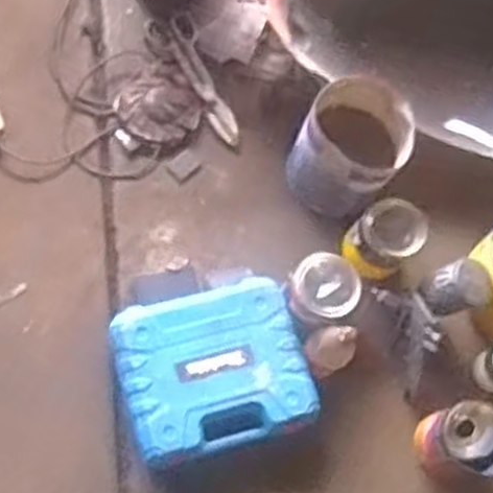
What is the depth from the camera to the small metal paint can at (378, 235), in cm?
135.6
